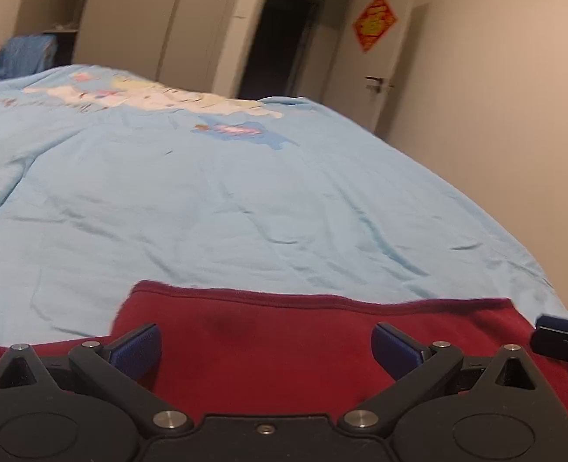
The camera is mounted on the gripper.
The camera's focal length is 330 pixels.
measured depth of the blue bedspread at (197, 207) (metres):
0.347
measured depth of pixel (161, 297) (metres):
0.192
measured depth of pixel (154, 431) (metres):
0.055
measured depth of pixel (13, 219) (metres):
0.214
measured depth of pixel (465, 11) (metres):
1.685
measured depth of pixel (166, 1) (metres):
2.108
